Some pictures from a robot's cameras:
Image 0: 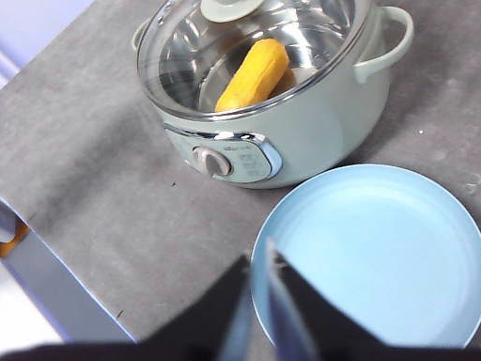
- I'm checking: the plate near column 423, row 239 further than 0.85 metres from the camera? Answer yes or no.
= No
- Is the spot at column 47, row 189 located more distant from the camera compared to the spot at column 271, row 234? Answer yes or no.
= Yes
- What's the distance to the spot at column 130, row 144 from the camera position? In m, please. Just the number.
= 0.593
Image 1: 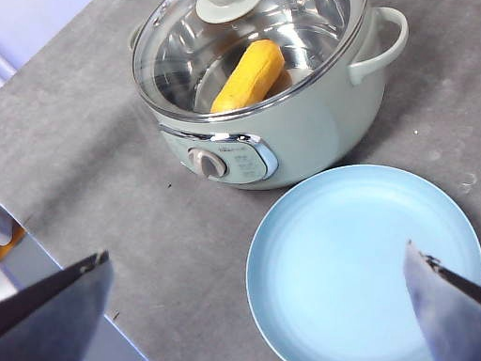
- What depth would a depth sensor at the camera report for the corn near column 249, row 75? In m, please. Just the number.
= 0.444
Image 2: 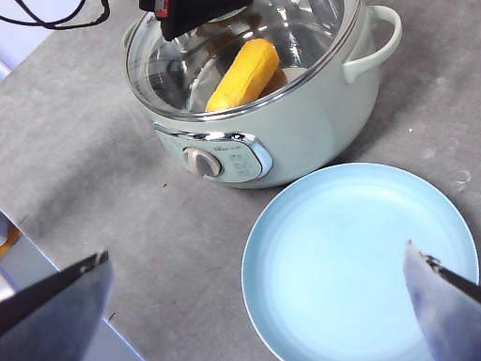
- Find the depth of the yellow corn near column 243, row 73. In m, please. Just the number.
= 0.444
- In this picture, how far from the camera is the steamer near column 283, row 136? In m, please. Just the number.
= 0.373
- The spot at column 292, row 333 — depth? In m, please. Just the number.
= 0.364
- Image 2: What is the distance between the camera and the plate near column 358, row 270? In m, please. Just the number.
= 0.373
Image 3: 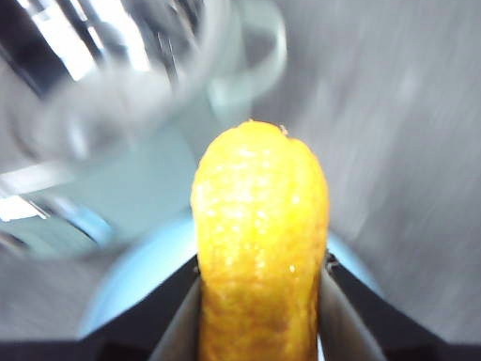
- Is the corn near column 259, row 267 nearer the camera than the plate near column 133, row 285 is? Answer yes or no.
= Yes
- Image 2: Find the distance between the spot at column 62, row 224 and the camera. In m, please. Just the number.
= 0.550
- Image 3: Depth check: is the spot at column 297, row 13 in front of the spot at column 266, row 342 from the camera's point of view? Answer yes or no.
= No
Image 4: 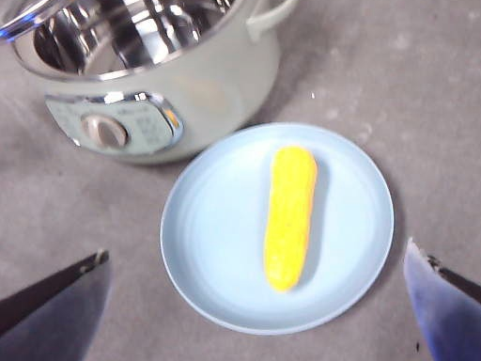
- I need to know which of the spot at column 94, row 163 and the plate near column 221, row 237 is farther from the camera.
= spot at column 94, row 163
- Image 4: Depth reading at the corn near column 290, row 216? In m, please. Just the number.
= 0.345
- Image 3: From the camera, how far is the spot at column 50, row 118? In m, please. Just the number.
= 0.353
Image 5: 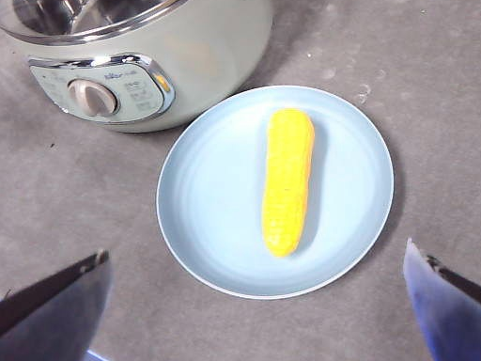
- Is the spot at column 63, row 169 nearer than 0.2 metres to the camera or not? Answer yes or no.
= No
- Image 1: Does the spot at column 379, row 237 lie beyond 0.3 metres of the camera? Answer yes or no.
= Yes
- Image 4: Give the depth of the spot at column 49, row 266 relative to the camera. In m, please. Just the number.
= 0.413
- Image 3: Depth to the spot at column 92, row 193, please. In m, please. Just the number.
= 0.235
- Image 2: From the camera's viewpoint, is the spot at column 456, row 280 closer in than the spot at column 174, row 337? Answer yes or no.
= Yes
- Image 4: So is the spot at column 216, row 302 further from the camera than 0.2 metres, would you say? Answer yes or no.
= Yes
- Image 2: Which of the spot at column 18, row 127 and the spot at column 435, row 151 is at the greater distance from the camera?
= spot at column 18, row 127
